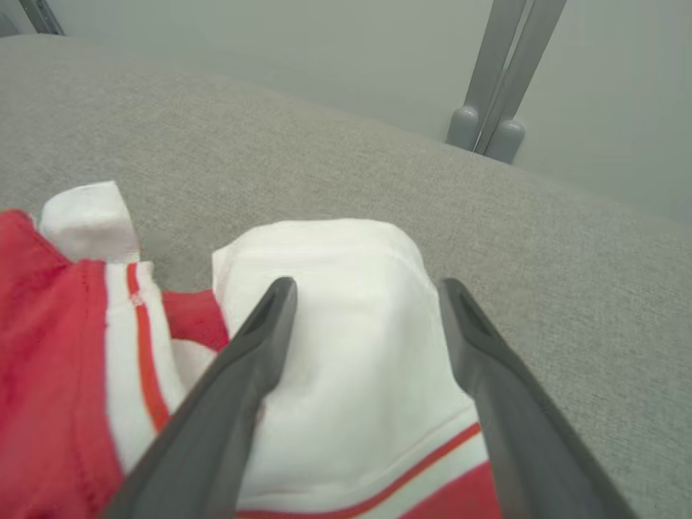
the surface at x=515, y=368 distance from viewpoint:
3 inches
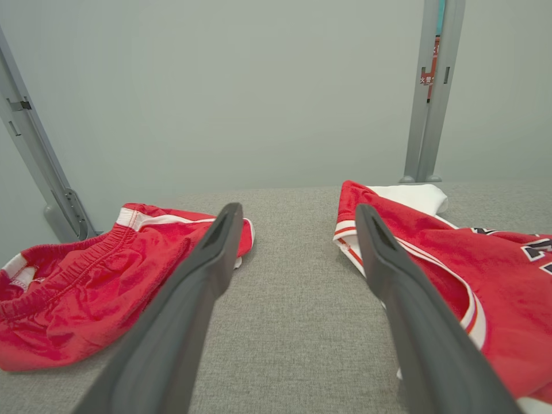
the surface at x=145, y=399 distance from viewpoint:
2 inches
